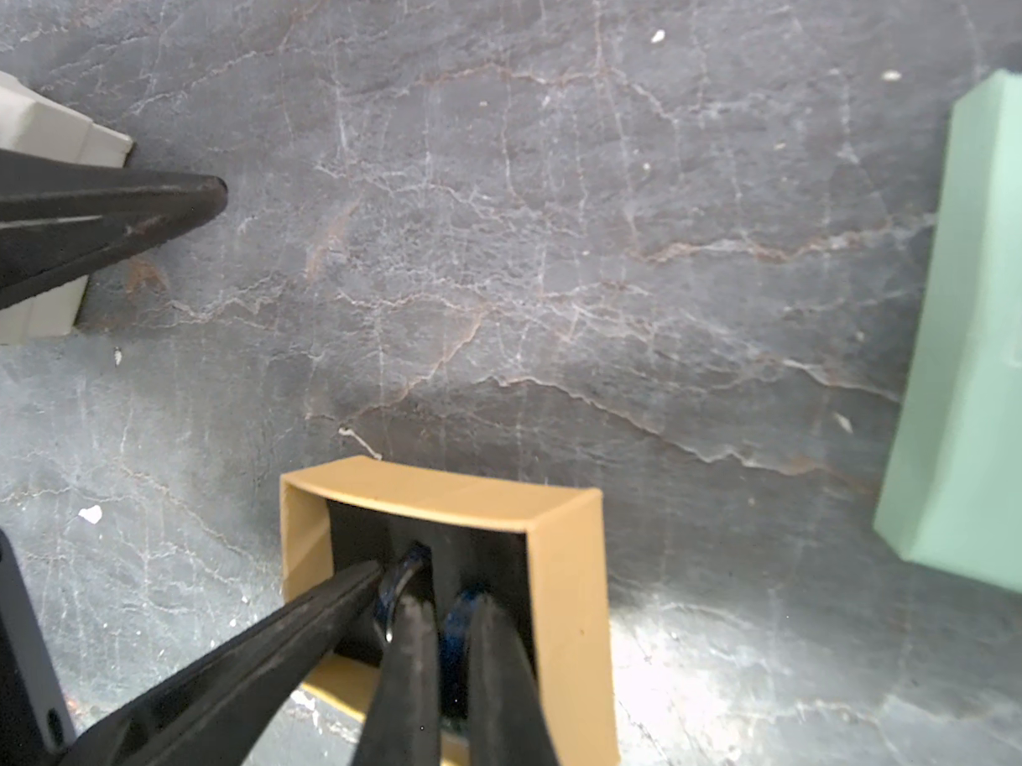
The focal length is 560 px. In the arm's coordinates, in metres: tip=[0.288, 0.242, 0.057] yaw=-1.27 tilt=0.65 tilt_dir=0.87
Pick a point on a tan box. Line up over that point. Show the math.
Tan box: pixel (557, 518)
Where the gripper would land: (533, 544)
Offset right in the image ≈ 0.016 m
Offset up in the image ≈ 0.018 m
Image right, in the arm's axes = (cos(yaw), sin(yaw)) = (cos(-1.27), sin(-1.27)) = (0.296, -0.955)
Image up, in the arm's axes = (-sin(yaw), cos(yaw)) = (0.955, 0.296)
Move = offset right × image right + offset up × image up = 0.016 × (0.296, -0.955) + 0.018 × (0.955, 0.296) = (0.022, -0.010) m
Goal = tip + move = (0.288, 0.242) + (0.022, -0.010) = (0.310, 0.232) m
Distance to move = √(0.022² + (-0.010)²) = 0.024 m
Lined up already (within 0.02 m)? 0.024 ≥ 0.02, so no
